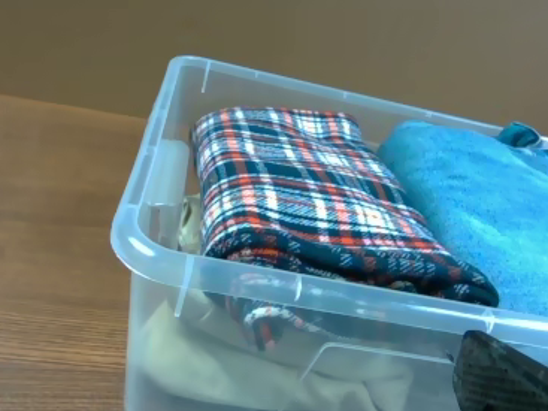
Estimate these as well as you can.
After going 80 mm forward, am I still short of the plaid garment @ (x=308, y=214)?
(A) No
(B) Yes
(B) Yes

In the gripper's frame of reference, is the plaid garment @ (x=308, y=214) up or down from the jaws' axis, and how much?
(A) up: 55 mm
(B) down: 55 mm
(B) down: 55 mm

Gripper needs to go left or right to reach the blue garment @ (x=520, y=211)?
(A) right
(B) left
(A) right

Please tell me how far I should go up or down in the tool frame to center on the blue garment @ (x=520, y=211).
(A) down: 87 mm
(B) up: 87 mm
(A) down: 87 mm

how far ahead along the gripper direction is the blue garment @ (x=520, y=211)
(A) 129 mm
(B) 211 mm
(B) 211 mm

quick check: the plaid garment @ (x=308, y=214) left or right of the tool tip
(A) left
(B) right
(B) right

